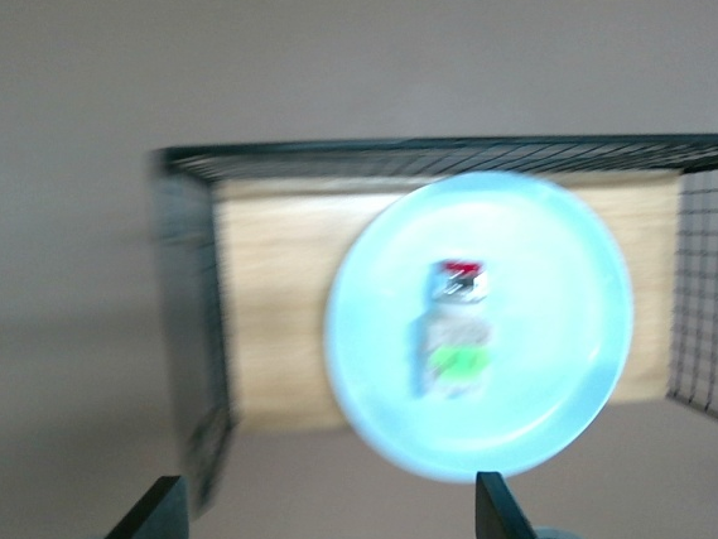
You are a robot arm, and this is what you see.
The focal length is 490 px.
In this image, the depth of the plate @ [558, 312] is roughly 32.2 centimetres.
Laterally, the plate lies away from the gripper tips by 13.8 centimetres to the right.
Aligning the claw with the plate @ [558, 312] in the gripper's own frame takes 13.8 centimetres to the right and 4.0 centimetres up.
